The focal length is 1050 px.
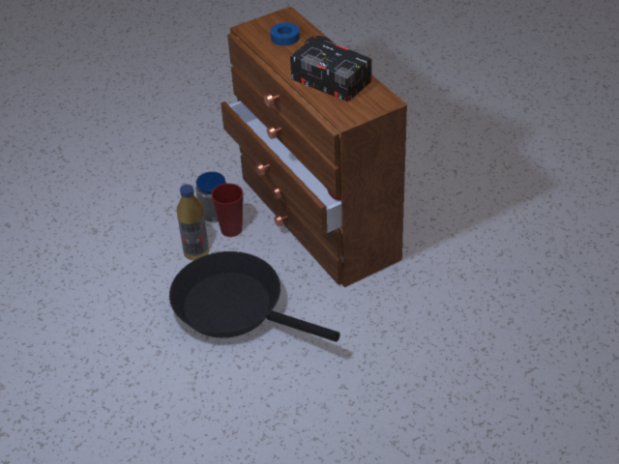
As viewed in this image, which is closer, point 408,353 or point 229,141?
point 408,353

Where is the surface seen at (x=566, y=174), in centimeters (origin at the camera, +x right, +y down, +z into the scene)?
(62.4, -14.0, 256.1)

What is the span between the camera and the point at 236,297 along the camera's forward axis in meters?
2.30

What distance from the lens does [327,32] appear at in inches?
120.42

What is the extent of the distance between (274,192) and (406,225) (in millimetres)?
329

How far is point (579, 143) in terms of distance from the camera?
2.65 metres

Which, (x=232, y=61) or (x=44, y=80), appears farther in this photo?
(x=44, y=80)

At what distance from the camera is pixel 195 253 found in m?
2.38

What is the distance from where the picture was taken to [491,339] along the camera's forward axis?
7.183 ft

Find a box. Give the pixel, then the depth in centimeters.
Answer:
[331, 69], 207.2 centimeters

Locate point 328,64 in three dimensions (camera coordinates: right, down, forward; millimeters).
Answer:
(37, -332, 2085)

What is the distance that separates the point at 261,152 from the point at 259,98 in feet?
0.39

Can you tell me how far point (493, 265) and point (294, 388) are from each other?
0.55 metres

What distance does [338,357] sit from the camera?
2171 millimetres

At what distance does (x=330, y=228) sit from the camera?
7.167 ft

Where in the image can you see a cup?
(228, 208)

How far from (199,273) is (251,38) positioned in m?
0.53

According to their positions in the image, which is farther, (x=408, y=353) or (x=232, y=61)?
(x=232, y=61)

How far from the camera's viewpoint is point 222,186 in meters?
2.41
